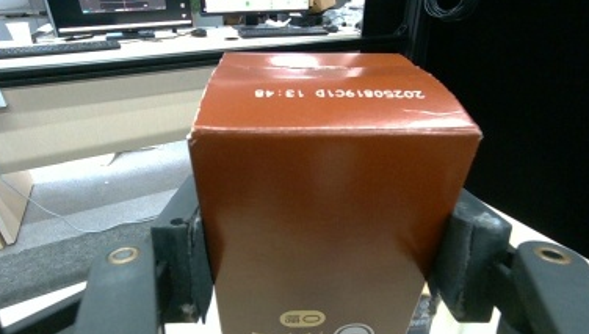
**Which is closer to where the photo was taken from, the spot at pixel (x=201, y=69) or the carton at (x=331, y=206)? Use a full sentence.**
Between the carton at (x=331, y=206) and the spot at pixel (x=201, y=69), the nearer to the camera turns out to be the carton at (x=331, y=206).

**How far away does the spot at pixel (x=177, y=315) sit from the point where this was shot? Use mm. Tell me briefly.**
The depth of the spot at pixel (x=177, y=315) is 74 mm.

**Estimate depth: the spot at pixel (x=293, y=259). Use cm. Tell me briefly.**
The spot at pixel (x=293, y=259) sits 7.9 cm from the camera.

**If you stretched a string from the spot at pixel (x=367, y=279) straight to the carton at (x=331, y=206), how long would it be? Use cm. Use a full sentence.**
The spot at pixel (x=367, y=279) and the carton at (x=331, y=206) sit about 2.6 cm from each other.

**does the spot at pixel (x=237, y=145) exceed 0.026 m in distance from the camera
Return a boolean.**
True

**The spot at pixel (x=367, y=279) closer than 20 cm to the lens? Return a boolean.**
True

